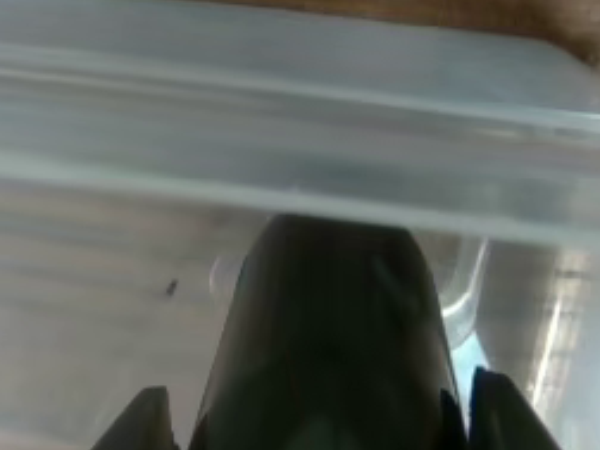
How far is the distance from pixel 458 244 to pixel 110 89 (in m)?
0.077

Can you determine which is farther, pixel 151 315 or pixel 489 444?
pixel 151 315

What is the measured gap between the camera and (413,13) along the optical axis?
0.472 feet

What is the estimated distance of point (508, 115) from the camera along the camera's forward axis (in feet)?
0.486

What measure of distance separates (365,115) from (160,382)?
8.2 centimetres

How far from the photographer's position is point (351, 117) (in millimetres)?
151

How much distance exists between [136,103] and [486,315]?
0.086 meters

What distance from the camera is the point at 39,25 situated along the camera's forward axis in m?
0.150

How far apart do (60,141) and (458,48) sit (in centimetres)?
8.3

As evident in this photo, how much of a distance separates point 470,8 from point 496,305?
63mm

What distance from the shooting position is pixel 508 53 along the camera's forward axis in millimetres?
145

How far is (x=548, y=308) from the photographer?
16.7 cm

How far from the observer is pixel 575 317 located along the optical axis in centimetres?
16.7

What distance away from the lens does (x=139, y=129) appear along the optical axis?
15.6cm

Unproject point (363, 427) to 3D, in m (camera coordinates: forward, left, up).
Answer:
(0.081, -0.006, -0.020)

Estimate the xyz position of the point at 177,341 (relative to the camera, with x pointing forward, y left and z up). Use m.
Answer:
(0.181, 0.028, -0.027)

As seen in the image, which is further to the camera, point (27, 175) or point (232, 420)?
point (27, 175)

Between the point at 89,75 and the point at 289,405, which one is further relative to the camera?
the point at 89,75

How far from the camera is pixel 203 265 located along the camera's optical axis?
17.1 centimetres

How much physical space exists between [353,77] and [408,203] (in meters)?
0.029

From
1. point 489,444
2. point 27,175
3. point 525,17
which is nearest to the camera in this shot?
point 489,444

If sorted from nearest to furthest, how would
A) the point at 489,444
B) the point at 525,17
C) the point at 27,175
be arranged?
the point at 489,444 < the point at 525,17 < the point at 27,175

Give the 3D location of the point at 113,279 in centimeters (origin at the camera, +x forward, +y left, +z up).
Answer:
(17.5, 4.2, -1.2)
